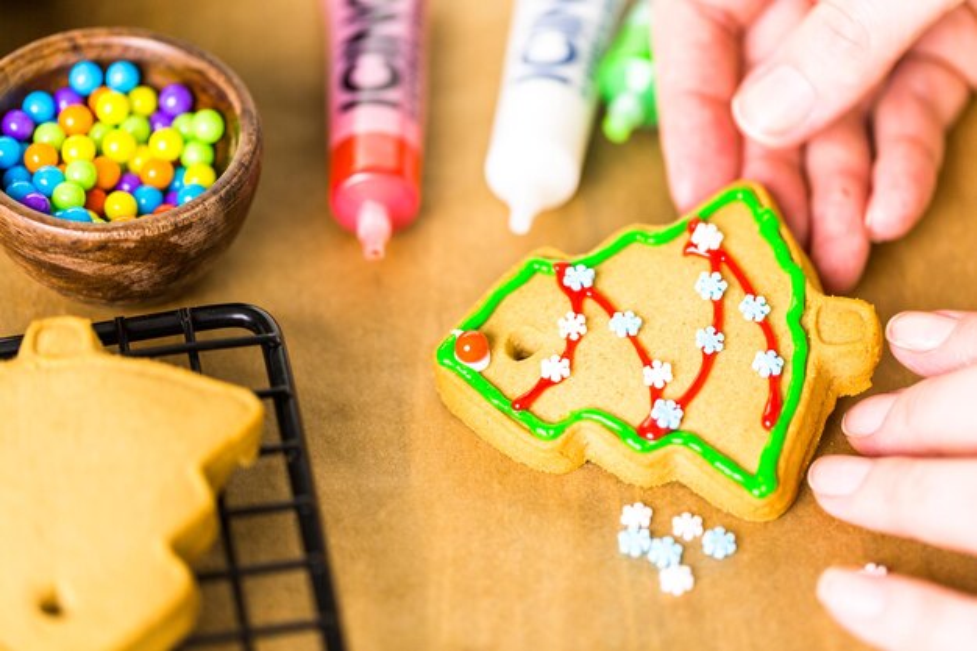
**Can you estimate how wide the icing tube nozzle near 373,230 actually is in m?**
0.008

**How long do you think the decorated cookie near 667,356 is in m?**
0.093

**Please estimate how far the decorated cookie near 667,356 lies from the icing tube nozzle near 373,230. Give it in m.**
0.076

